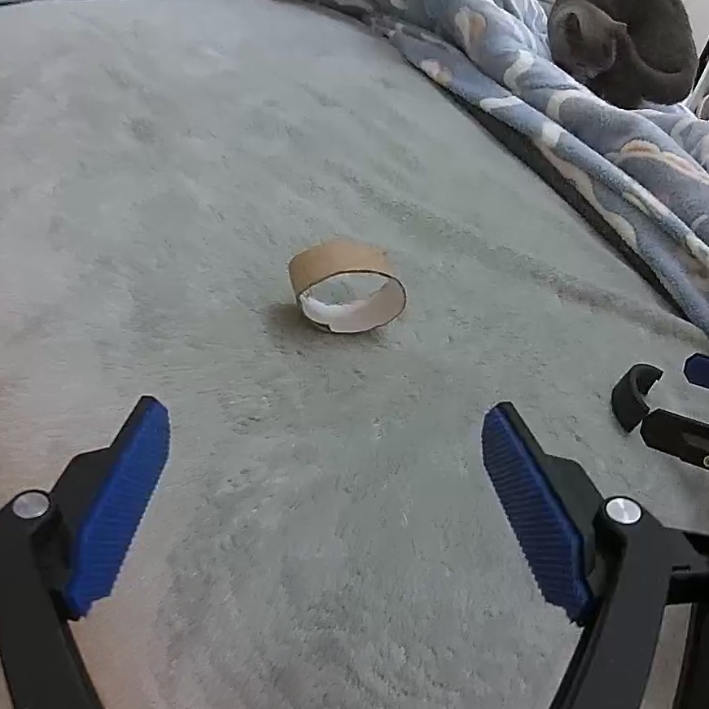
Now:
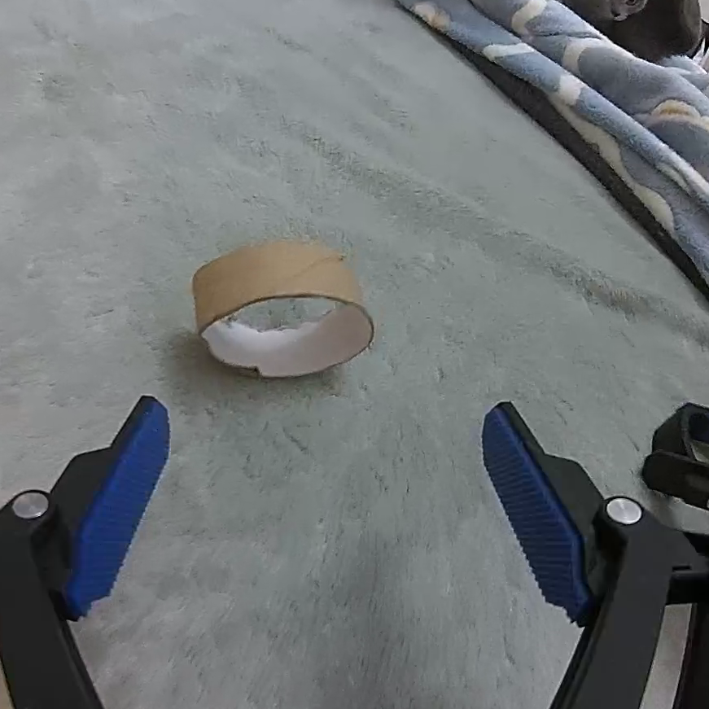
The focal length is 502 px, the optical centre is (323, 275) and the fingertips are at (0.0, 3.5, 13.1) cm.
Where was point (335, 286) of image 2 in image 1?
[383, 267]
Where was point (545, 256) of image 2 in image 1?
[528, 265]
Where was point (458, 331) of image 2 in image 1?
[462, 314]
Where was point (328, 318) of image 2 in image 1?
[373, 296]
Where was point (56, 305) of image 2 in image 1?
[183, 286]
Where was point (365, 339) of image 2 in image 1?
[400, 306]
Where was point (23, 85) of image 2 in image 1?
[112, 125]
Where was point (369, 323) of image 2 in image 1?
[403, 294]
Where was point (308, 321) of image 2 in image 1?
[360, 299]
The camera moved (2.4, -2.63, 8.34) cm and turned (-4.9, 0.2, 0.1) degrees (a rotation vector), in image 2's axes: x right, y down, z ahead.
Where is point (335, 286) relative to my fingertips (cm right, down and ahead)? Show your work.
In image 1: (383, 267)
Lens distortion: small
Without the rotation = (383, 267) rotated by (4.9, -0.2, -0.1) degrees = (381, 224)
Shift in y = 224 − 286 = -62 px
Pixels from centre = 224 − 275 = -51 px
Depth = (focal length × move down − pixels from centre × move ahead) / shift = (502 × (-2.63) − (-51) × 8.34) / (-62) = (-1320.26 − (-425.34)) / (-62) = -894.92 / (-62) = 14.4 cm
Right of the camera = (x − centre x) × depth / focal length = (335 − 323) × 14.4 / 502 = 0.3 cm
Down from the camera = (y − centre y) × depth / focal length = (286 − 275) × 14.4 / 502 = 0.3 cm
From the fingertips = (right, down, depth) − fingertips = (0.3, 0.3, 14.4) − (0.0, 3.5, 13.1) = (0.3, -3.2, 1.3) cm
Is that point where the fingertips would close? no
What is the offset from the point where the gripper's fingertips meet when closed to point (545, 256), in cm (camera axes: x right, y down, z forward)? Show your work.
In image 1: (528, 265)
Lens distortion: large, but it mostly cancels out here
Without the rotation = (528, 265) rotated by (4.9, -0.2, -0.1) degrees = (527, 222)
Shift in y = 222 − 256 = -34 px
Pixels from centre = 222 − 275 = -53 px
Depth = (focal length × move down − pixels from centre × move ahead) / shift = (502 × (-2.63) − (-53) × 8.34) / (-34) = (-1320.26 − (-442.02)) / (-34) = -878.24 / (-34) = 25.8 cm
Right of the camera ≈ 12.3 cm
Down from the camera ≈ -1.1 cm
From the fingertips = (right, down, depth) − fingertips = (12.3, -1.1, 25.8) − (0.0, 3.5, 13.1) = (12.3, -4.6, 12.7) cm
Is that point where the fingertips would close? no
